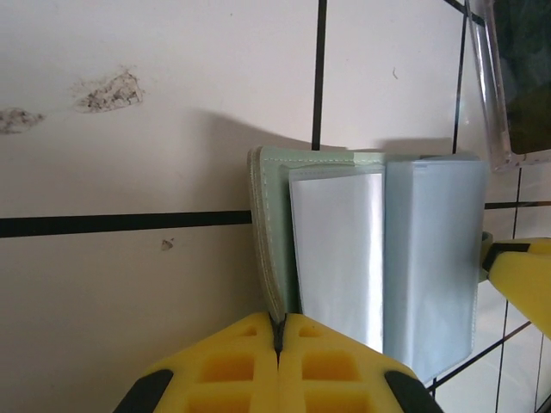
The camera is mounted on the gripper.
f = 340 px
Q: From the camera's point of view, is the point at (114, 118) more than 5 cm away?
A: yes
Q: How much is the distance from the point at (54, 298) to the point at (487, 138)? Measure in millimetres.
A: roughly 224 mm
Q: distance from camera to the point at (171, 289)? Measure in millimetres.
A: Its depth is about 91 mm.
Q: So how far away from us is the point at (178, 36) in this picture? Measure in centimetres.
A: It's about 8.5 cm away.
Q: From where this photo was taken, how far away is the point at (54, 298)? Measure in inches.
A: Looks like 2.9 in.
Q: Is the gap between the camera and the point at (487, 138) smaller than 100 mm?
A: no
